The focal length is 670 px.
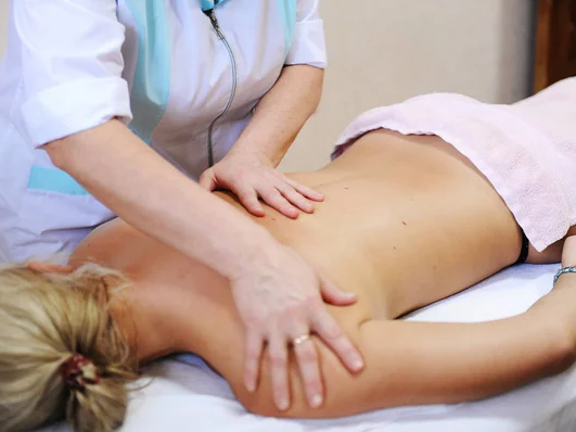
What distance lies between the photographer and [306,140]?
2.47 metres

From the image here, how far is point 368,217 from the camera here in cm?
109

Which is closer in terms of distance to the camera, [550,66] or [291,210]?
[291,210]

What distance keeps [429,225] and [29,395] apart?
659 millimetres

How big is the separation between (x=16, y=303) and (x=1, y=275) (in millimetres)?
81

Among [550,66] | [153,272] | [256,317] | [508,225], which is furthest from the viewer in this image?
[550,66]

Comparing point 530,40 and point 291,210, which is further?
point 530,40

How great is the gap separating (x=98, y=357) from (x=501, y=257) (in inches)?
28.3

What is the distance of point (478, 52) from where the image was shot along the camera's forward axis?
2.89 meters

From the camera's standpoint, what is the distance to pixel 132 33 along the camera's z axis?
108 centimetres

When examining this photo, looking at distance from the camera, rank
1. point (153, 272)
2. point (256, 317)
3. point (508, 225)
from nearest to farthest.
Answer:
point (256, 317), point (153, 272), point (508, 225)

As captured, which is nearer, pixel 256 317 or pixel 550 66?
pixel 256 317

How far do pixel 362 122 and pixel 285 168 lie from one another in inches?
41.8

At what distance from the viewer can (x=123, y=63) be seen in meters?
1.02

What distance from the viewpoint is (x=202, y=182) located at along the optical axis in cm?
116

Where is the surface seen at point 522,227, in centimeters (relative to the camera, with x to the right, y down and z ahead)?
(41, 2, 118)

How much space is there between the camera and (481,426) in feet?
2.78

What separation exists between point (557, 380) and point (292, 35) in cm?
80

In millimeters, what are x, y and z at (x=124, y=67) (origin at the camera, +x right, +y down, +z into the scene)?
(-275, -249, 1124)

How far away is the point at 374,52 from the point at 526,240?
1.49m

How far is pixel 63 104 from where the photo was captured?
895mm

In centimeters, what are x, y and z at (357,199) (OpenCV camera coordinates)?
(12, -3, 113)

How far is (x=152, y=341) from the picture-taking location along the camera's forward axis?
100 centimetres
